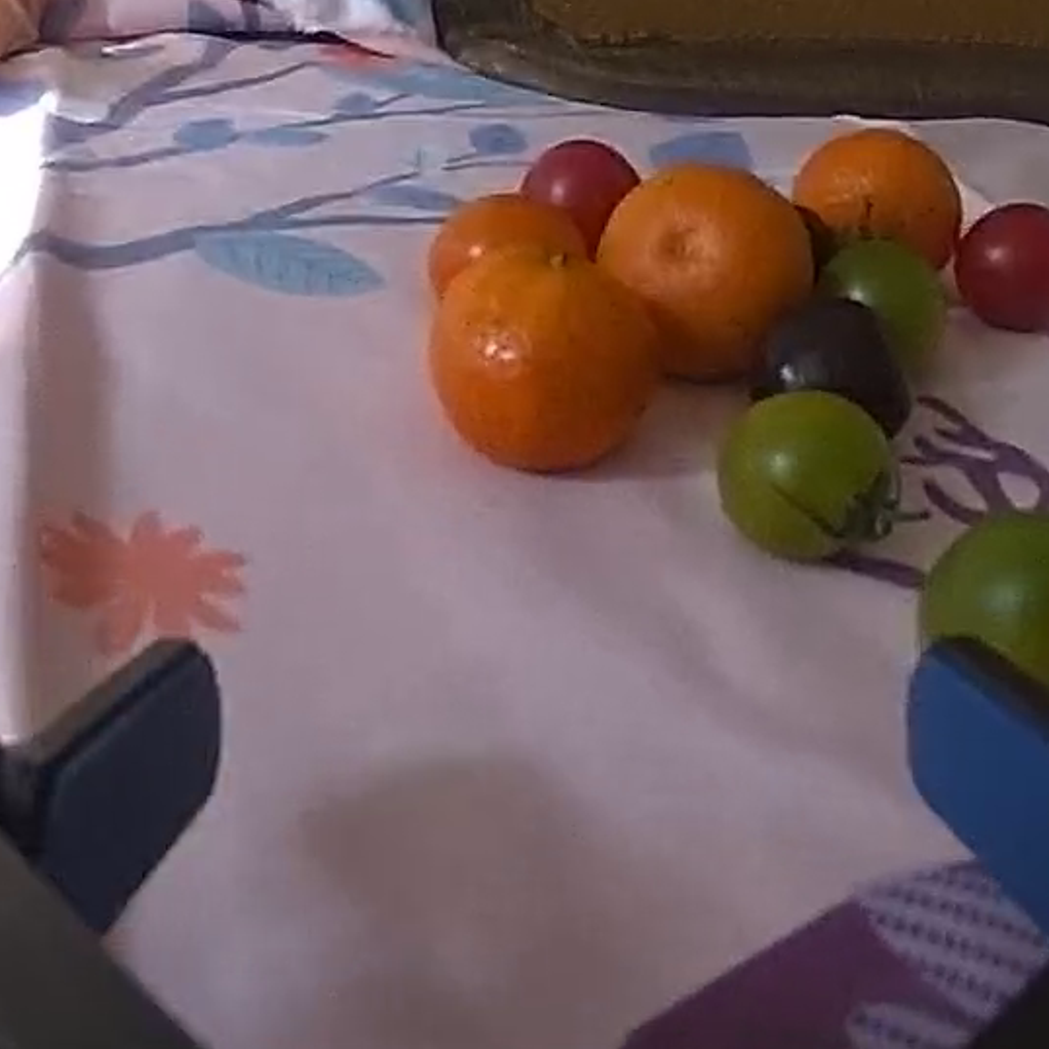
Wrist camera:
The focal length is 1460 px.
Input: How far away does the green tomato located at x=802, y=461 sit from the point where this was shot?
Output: 221 millimeters
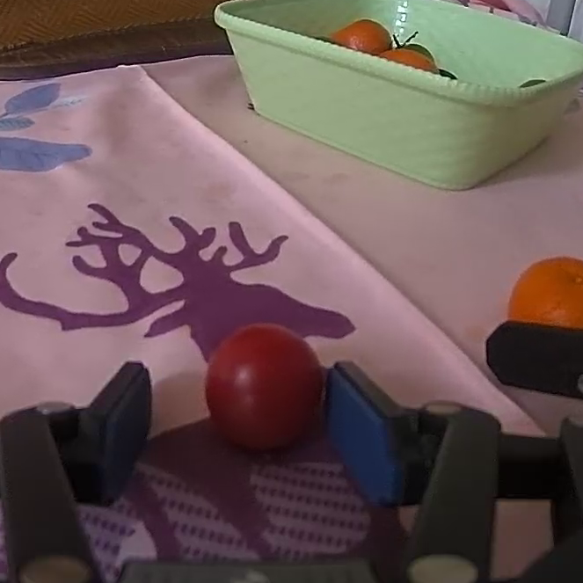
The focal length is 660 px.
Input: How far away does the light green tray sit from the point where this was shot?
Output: 256 millimeters
